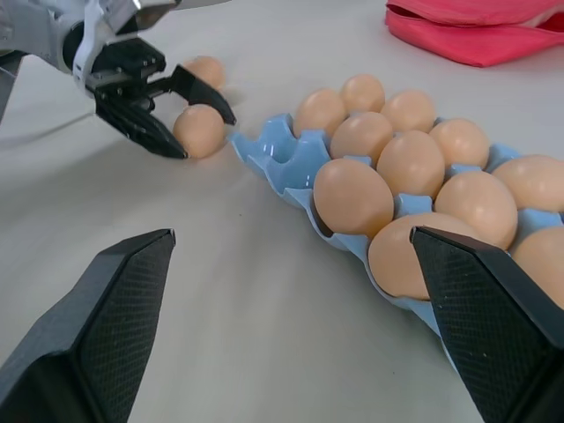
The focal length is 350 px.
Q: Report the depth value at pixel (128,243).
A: 3.3 inches.
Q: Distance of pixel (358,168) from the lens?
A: 7.2 inches.
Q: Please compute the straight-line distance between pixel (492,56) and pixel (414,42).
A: 3.8 inches.
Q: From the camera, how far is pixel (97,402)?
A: 2.4 inches.
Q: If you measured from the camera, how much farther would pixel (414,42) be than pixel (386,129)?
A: 8.7 inches.
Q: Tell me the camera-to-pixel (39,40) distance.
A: 11.0 inches.
